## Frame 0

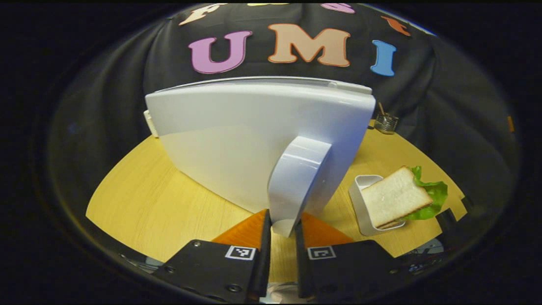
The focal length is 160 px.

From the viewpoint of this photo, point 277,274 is one hundred fifty-nine millimetres away.
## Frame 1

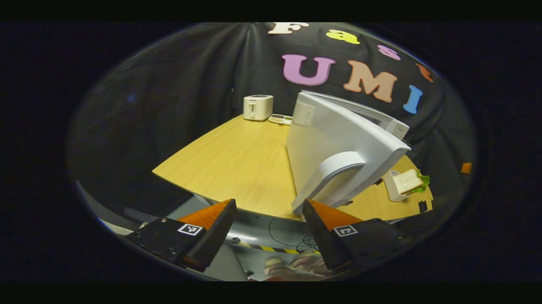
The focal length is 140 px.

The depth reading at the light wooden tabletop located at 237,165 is three hundred seventy-two millimetres.
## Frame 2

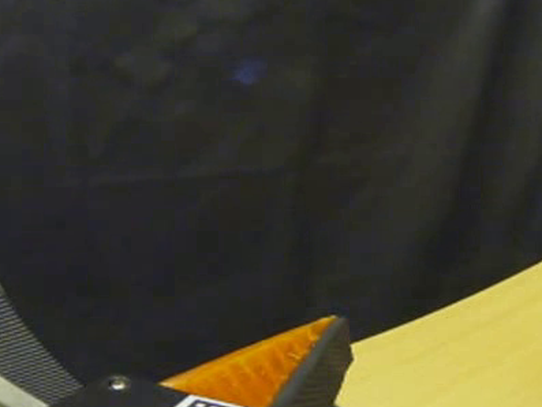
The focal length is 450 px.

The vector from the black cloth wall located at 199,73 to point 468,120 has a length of four hundred sixty-seven millimetres.
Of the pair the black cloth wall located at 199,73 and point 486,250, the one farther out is point 486,250.
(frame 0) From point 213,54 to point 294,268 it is eight hundred twenty-eight millimetres.
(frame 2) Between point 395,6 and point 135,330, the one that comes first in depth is point 395,6.
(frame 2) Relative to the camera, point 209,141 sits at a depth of six hundred forty-three millimetres.
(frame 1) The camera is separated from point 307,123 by two hundred eighty-eight millimetres.
